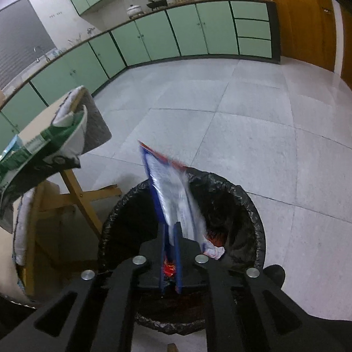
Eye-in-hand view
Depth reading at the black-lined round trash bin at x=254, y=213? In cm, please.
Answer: 28.7 cm
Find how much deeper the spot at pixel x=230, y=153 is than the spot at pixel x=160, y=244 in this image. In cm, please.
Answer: 66.6 cm
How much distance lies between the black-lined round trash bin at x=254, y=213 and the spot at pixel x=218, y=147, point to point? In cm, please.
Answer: 55.3 cm
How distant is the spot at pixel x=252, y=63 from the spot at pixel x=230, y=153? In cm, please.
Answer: 137.7 cm
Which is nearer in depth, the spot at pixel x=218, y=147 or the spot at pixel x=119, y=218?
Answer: the spot at pixel x=119, y=218
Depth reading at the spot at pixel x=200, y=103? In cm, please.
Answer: 105.8 cm
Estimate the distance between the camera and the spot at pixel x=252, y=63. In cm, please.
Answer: 135.2 cm
